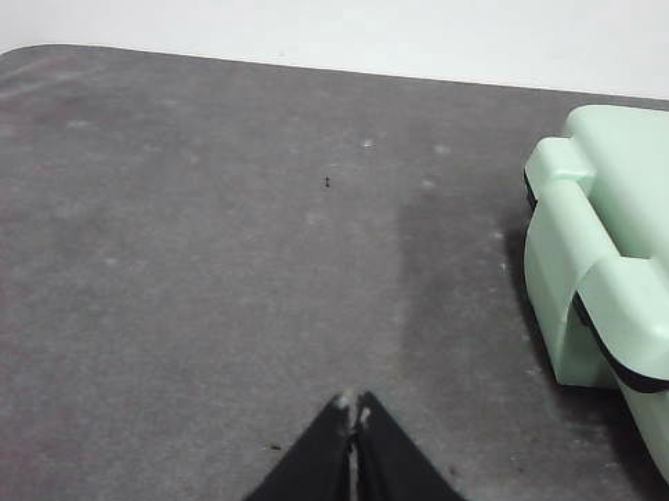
How much distance separates the camera from pixel (317,369)? [millimeters] Tell me briefly. Along the camera's viewing axis, pixel (317,369) is 296 mm out.
How much distance separates the camera from pixel (407,389)? [millimeters] Tell me briefly. Along the camera's viewing axis, pixel (407,389) is 288 mm out.
How much distance separates the camera from pixel (431,385)? [millimeters] Tell me briefly. Along the camera's viewing axis, pixel (431,385) is 291 mm out.
How much distance separates the camera from pixel (152,14)? [millimeters] Tell me briefly. Along the camera's viewing axis, pixel (152,14) is 680 mm out.
